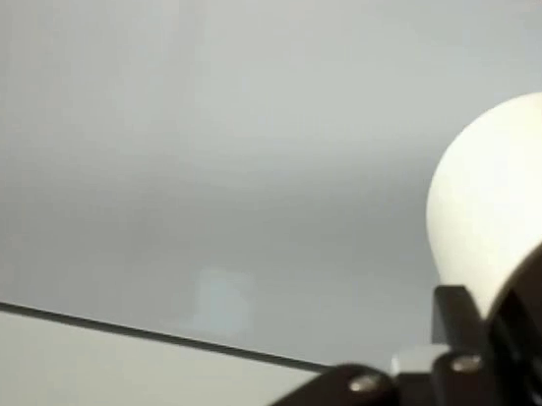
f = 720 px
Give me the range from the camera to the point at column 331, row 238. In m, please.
1.530 meters.
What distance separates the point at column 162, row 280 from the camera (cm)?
153.6 centimeters.
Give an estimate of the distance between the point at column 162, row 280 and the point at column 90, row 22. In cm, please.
55.9 centimeters.
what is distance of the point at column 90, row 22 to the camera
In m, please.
1.580 meters.
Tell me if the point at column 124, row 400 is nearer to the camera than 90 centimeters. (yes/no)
No.
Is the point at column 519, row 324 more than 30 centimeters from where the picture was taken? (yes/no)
No.
